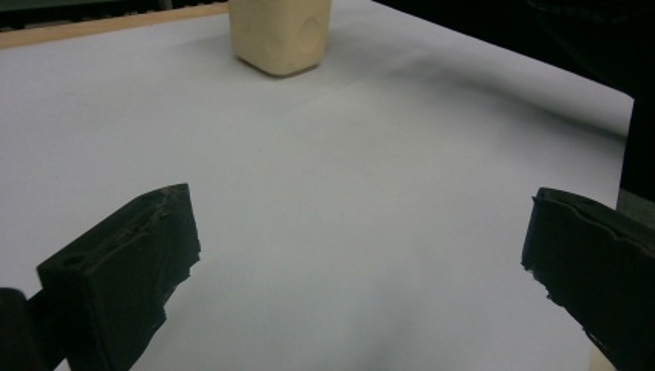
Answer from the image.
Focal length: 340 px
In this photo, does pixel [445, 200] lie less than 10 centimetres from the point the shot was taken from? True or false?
false
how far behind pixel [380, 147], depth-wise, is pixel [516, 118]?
7.6 centimetres
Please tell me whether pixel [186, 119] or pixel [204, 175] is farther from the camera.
pixel [186, 119]
